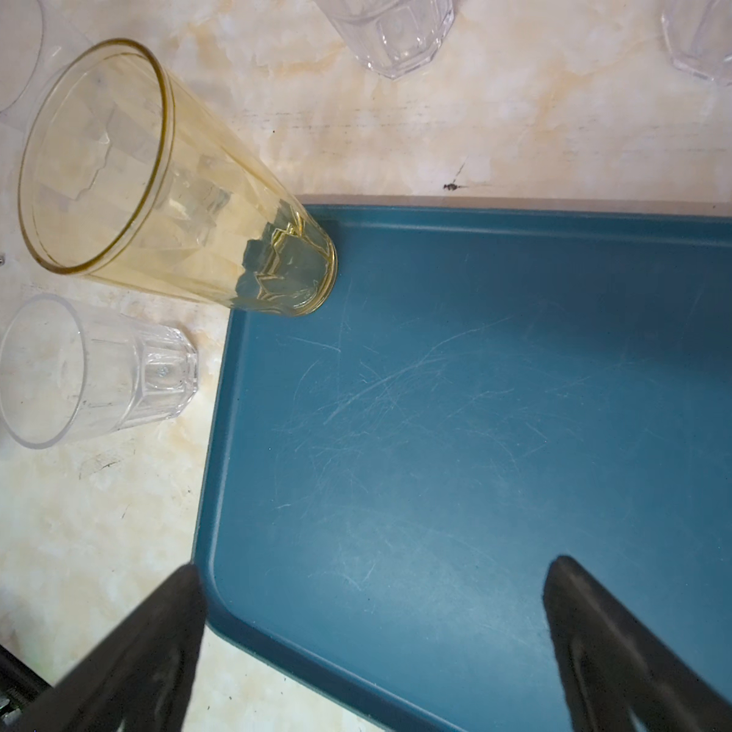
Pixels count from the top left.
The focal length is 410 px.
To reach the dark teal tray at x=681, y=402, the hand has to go right.
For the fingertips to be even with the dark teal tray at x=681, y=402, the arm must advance 4.1 in.
